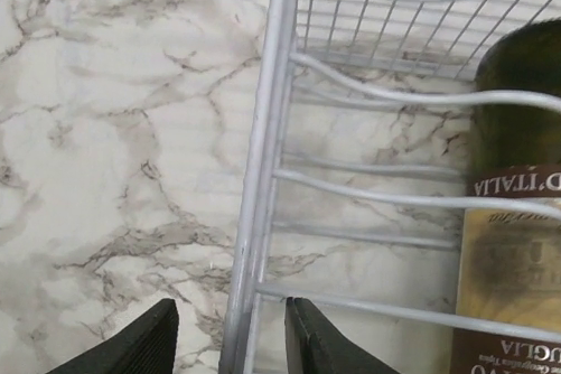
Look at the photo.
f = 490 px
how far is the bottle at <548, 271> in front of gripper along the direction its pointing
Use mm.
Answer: approximately 37 millimeters
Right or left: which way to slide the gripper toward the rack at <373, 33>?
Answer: right
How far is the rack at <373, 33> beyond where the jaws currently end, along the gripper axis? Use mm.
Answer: approximately 208 millimeters
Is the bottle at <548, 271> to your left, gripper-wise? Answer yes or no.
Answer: no
